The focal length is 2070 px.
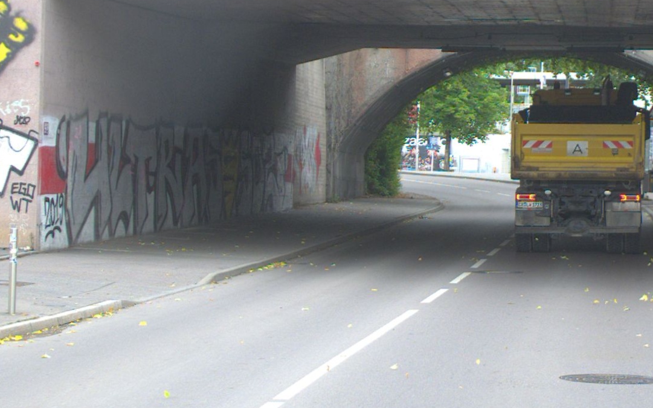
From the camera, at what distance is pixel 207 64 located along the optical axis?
4596 cm

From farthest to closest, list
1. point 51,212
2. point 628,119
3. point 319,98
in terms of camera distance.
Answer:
1. point 319,98
2. point 628,119
3. point 51,212

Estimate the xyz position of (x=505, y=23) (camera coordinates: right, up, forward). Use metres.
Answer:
(4.05, 4.05, 46.58)

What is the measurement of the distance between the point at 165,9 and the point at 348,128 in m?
28.5

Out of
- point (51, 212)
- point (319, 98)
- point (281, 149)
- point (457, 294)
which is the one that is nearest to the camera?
point (457, 294)

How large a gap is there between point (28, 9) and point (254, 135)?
1766cm

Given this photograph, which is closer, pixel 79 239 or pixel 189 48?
pixel 79 239

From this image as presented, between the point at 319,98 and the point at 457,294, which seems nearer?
the point at 457,294

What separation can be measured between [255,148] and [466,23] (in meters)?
7.74

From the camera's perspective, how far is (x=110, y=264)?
1233 inches

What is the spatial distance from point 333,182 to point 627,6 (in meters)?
27.9

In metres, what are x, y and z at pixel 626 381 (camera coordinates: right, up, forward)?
(2.42, -1.42, 16.59)

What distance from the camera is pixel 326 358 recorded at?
59.8 feet

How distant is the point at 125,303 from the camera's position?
2432 cm

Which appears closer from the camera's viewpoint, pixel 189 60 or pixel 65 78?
pixel 65 78

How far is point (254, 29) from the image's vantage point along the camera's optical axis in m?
47.1

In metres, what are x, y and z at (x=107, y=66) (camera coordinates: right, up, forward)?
(-3.91, 2.44, 37.23)

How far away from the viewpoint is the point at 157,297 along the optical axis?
26590mm

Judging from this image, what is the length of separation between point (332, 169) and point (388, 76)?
527 centimetres

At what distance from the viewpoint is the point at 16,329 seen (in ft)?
66.0

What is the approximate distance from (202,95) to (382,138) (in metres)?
30.9

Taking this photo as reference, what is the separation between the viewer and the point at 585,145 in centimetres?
3890

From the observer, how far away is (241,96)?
164 feet
